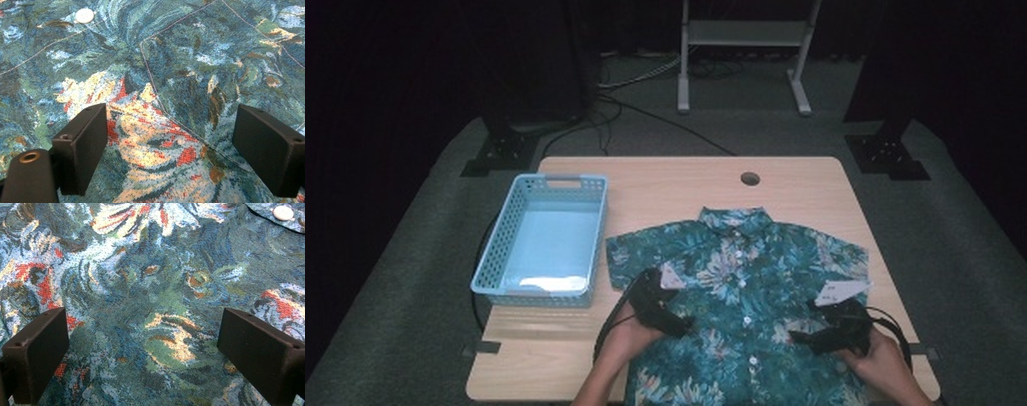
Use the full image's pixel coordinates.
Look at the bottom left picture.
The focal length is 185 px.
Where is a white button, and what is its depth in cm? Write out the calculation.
Position in the image: (283, 212)
Edge pixels: (273, 213), (293, 213)
Size in pixels = 293 − 273 = 20 px
Physical size ≈ 1.4 cm
Distance from the camera = focal length × physical size ÷ size in pixels = 185 × 1.4 ÷ 20 = 12.9 cm
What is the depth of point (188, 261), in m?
0.124
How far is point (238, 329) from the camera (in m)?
0.078
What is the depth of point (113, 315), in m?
0.099
